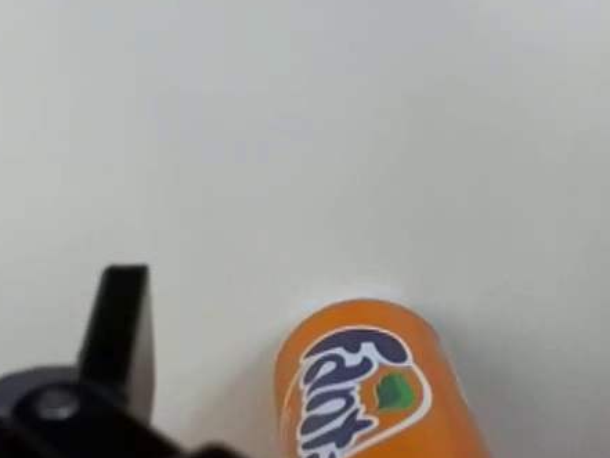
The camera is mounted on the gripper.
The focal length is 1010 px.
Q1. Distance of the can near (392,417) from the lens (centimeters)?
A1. The depth is 26.5 cm.

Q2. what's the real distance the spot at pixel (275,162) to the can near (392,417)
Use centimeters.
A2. 8.7 cm or so.

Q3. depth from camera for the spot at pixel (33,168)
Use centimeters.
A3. Roughly 30.4 cm from the viewpoint.

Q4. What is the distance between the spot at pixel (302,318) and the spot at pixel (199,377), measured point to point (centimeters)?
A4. That's roughly 4.0 cm.

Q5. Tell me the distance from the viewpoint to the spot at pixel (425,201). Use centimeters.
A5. The camera is 31.5 cm from the spot at pixel (425,201).

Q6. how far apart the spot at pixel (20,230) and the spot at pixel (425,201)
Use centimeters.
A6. It comes to 12.7 cm.

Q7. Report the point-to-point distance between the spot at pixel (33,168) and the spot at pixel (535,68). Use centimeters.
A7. Estimated: 15.4 cm.

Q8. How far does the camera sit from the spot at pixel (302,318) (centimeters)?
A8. Around 32.8 cm.

